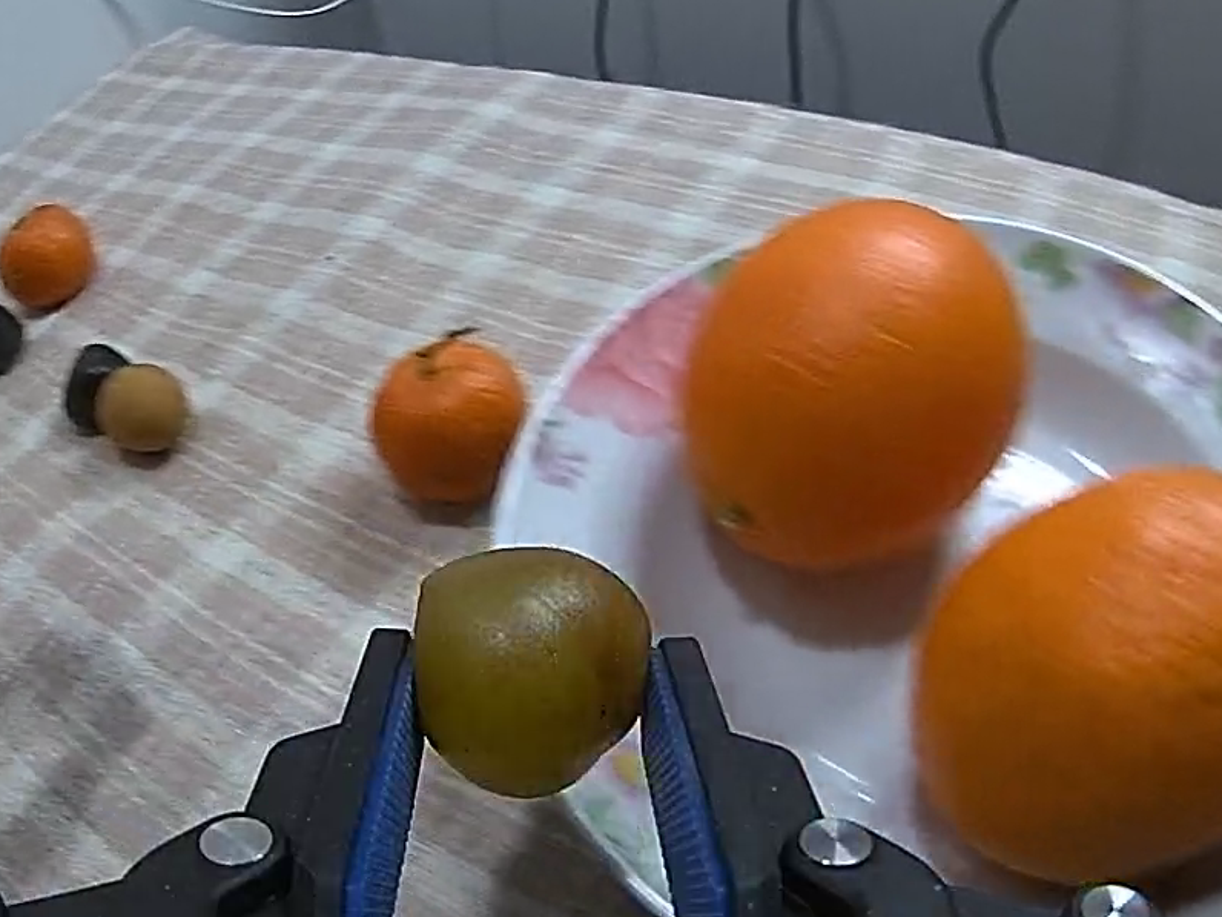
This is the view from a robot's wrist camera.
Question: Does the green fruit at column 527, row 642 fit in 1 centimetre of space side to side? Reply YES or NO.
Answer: NO.

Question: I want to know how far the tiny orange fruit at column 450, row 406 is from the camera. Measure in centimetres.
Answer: Its depth is about 20.6 centimetres.

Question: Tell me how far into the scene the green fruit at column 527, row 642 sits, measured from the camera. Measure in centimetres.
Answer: I'd estimate 10.6 centimetres.

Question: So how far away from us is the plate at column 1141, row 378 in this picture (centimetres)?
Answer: 18.2 centimetres, roughly.

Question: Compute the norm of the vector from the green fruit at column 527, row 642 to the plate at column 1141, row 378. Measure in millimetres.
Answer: They're about 163 millimetres apart.

